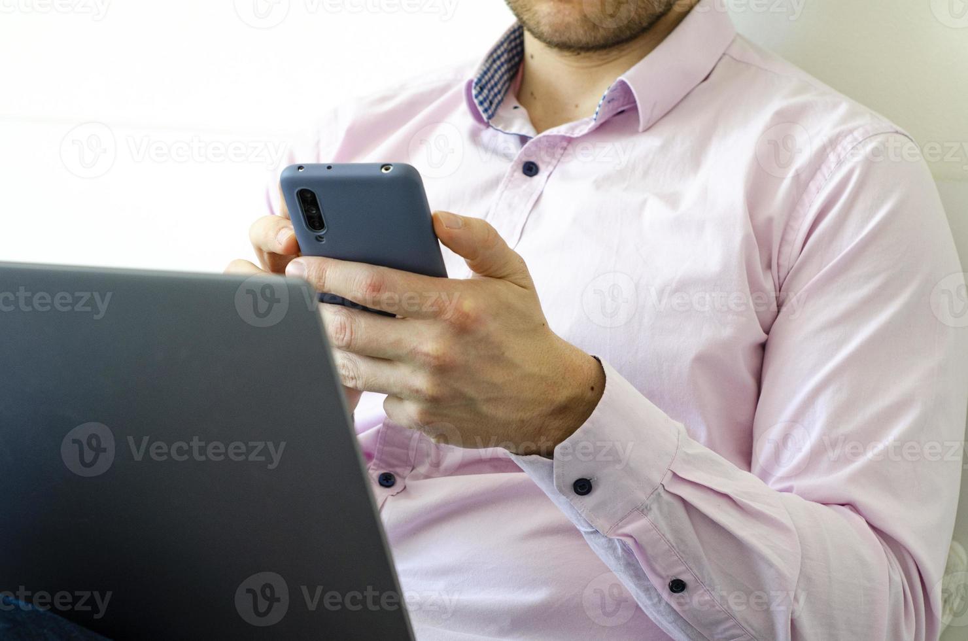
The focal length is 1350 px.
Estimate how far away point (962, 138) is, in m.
0.96
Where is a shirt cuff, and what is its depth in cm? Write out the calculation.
Position in the image: (610, 456)
Edges: (560, 505), (656, 407)
Size in pixels = sqrt((656 - 560)^2 + (505 - 407)^2) = 137 px
Actual size ≈ 7.6 cm
Distance = focal length * actual size / size in pixels = 1350 * 7.6 / 137 = 74.9 cm
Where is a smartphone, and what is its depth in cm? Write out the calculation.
Position in the image: (363, 217)
Edges: (280, 182), (439, 246)
Size in pixels = sqrt((439 - 280)^2 + (246 - 182)^2) = 171 px
Actual size ≈ 8.9 cm
Distance = focal length * actual size / size in pixels = 1350 * 8.9 / 171 = 70.3 cm
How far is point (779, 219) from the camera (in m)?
0.89
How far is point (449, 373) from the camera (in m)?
0.72
